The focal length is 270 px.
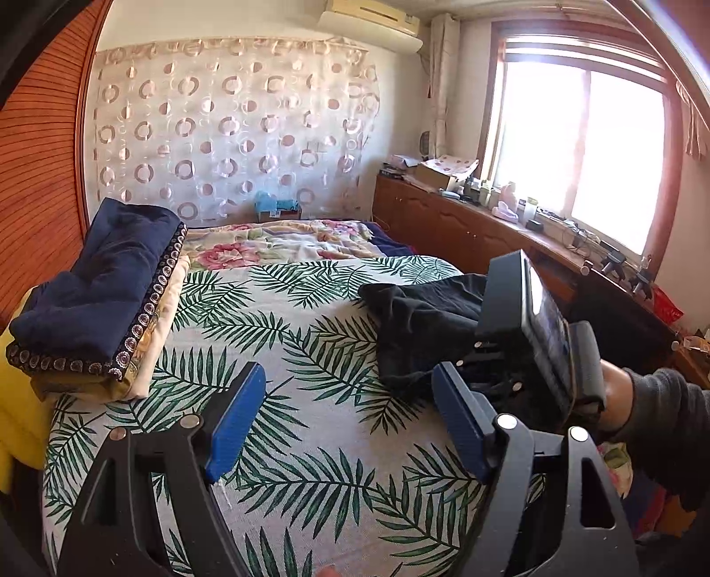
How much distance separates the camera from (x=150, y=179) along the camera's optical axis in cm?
143.2

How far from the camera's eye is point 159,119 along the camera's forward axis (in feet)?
4.00

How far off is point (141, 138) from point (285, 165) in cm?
112.7

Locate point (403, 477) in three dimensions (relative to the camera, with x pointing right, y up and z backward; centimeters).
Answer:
(4.5, -14.1, -18.3)

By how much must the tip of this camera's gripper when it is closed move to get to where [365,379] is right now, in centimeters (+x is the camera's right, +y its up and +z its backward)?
(1.8, -4.6, -14.0)

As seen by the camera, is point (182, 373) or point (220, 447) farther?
point (182, 373)

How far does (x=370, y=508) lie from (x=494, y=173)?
7.184 feet

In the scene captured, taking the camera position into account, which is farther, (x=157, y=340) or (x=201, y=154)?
(x=201, y=154)

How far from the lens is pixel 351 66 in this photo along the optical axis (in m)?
1.54

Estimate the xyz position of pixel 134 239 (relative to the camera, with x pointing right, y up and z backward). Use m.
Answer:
(-0.255, 0.073, -0.251)

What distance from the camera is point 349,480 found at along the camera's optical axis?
0.582ft

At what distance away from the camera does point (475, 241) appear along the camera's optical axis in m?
1.47

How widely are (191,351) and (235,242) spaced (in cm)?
95.0

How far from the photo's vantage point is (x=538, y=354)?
12.0 cm

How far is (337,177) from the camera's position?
2.07 meters

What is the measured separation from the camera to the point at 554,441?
60 mm

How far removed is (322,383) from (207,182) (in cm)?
194.4

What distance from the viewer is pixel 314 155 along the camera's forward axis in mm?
1890

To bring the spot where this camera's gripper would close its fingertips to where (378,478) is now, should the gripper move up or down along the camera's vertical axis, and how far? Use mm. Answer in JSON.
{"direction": "down", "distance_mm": 104}

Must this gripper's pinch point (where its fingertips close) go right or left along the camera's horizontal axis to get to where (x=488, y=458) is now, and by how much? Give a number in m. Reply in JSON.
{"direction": "right", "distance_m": 0.040}

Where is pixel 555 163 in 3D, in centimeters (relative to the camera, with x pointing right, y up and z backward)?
(136.9, 90.1, -124.7)

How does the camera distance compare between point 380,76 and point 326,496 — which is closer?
point 326,496

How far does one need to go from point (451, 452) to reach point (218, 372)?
0.23 m

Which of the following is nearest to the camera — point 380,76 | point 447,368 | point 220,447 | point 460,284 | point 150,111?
point 220,447

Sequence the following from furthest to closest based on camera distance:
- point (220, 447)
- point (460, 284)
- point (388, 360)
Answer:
point (460, 284) > point (388, 360) > point (220, 447)

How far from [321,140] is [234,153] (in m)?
0.67

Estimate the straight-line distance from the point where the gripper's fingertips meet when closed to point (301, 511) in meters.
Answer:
0.12
